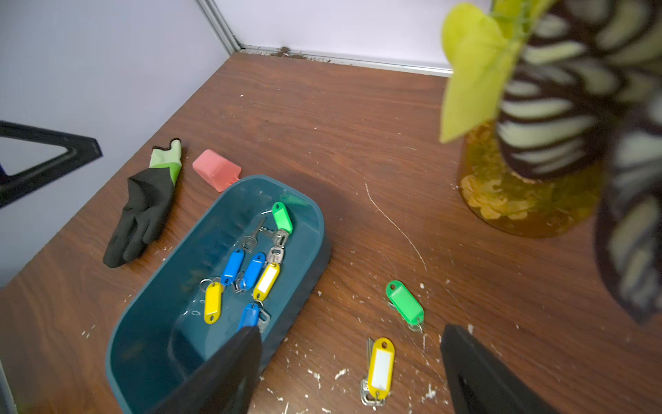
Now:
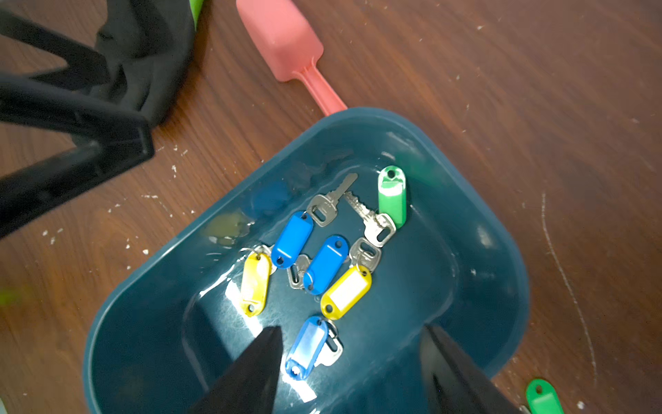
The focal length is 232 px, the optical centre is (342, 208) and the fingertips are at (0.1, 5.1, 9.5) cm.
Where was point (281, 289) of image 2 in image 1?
[229, 298]
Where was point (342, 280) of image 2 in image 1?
[263, 275]
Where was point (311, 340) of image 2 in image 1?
[250, 318]
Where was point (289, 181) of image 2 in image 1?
[222, 232]
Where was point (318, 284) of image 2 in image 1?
[249, 283]
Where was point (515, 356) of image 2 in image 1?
[374, 274]
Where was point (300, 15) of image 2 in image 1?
[222, 157]
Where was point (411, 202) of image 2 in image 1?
[294, 217]
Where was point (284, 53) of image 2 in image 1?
[218, 176]
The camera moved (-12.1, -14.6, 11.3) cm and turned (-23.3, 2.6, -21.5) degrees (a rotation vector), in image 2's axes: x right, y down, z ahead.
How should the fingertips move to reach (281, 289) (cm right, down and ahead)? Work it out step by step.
Match in image 1: (229, 298)
Lens distortion: small
Without the rotation = (229, 298) rotated by (23.3, -2.6, 21.5) degrees = (212, 154)
Disparity in y = 154 − 289 = -135 px
Pixels from centre = 154 − 208 = -54 px
Depth = (focal length × move down − pixels from centre × move ahead) / disparity = (232 × (-14.6) − (-54) × 11.3) / (-135) = (-3387.2 − (-610.2)) / (-135) = -2777 / (-135) = 20.6 cm
Right of the camera ≈ -5.4 cm
Down from the camera ≈ 6.7 cm
Offset = (right, down, depth) − fingertips = (-5.4, 6.7, 20.6) − (0.1, 5.1, 9.5) = (-5.5, 1.6, 11.1) cm
If I closed now, would that point be between the fingertips? no
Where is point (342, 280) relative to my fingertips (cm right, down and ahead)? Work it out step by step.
Match in image 1: (263, 275)
Lens distortion: small
Without the rotation = (263, 275) rotated by (23.3, -2.6, 21.5) degrees = (250, 145)
Disparity in y = 145 − 280 = -135 px
Pixels from centre = 145 − 208 = -63 px
Depth = (focal length × move down − pixels from centre × move ahead) / disparity = (232 × (-14.6) − (-63) × 11.3) / (-135) = (-3387.2 − (-711.9)) / (-135) = -2675.3 / (-135) = 19.8 cm
Right of the camera ≈ 0.1 cm
Down from the camera ≈ 5.8 cm
Offset = (right, down, depth) − fingertips = (0.1, 5.8, 19.8) − (0.1, 5.1, 9.5) = (0.0, 0.7, 10.3) cm
If I closed now, would that point be between the fingertips? no
